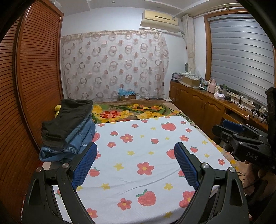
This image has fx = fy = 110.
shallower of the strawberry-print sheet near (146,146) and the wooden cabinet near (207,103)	The strawberry-print sheet
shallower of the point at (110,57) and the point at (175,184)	The point at (175,184)
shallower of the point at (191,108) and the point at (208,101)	The point at (208,101)
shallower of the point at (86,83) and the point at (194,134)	The point at (194,134)
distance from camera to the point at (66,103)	0.36 metres
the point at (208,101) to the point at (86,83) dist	2.17 metres
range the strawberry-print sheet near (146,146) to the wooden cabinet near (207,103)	1.38 metres
